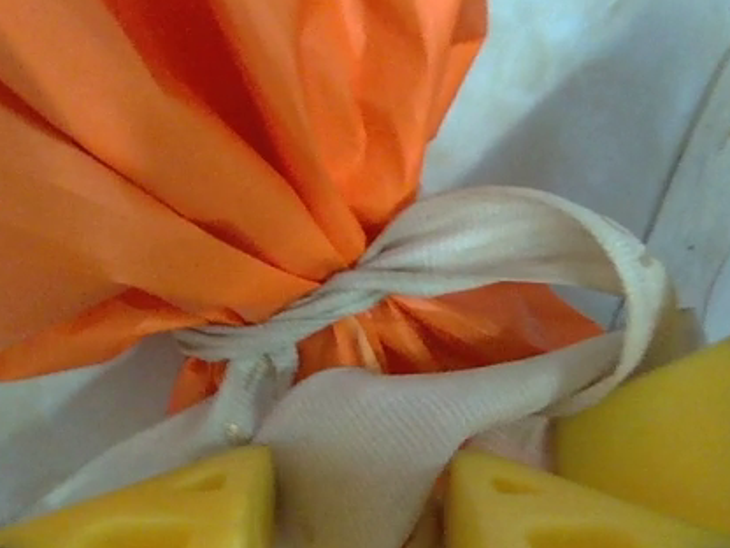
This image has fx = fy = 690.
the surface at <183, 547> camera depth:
7.2 centimeters
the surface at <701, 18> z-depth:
16.6 centimeters
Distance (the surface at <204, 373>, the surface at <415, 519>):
3.5 centimeters
